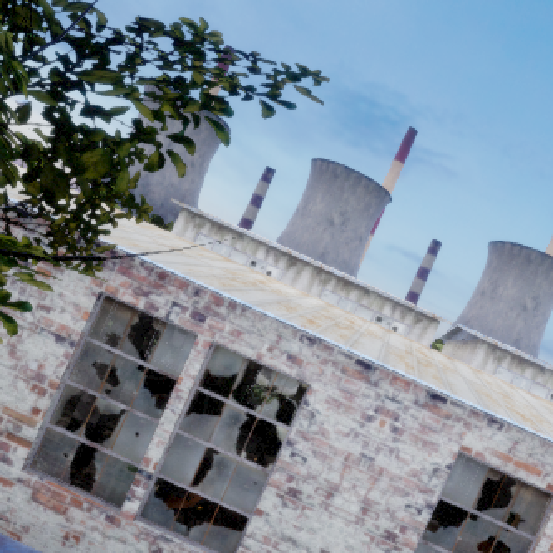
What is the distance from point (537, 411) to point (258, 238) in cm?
2301

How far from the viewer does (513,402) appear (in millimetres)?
9744

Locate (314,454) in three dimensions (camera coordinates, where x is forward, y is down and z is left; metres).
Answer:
(8.15, 2.83, -0.62)

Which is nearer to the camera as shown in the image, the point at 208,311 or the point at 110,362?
the point at 208,311

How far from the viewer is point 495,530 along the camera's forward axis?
18120mm

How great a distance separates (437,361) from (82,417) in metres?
7.89

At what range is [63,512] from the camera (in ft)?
28.9

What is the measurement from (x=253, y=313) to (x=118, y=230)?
13.1ft

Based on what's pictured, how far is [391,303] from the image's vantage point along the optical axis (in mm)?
30026

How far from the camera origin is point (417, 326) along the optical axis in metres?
29.6

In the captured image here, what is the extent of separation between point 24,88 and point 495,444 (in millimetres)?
7519

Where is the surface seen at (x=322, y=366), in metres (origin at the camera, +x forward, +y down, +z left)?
(8.30, 1.45, -0.76)

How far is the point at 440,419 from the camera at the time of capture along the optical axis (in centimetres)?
783

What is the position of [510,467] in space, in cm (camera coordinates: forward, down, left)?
(753, 299, -365)

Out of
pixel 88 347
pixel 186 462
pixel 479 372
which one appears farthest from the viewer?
pixel 88 347

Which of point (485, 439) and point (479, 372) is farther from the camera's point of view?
point (479, 372)

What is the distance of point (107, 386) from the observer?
12.1m

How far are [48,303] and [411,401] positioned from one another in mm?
5989

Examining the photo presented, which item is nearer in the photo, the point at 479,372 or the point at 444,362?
the point at 444,362

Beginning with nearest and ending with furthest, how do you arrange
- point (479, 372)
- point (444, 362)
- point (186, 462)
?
point (444, 362) → point (479, 372) → point (186, 462)

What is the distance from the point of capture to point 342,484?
8.00 metres

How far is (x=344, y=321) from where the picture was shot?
11.6m

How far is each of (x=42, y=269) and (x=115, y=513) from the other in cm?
408
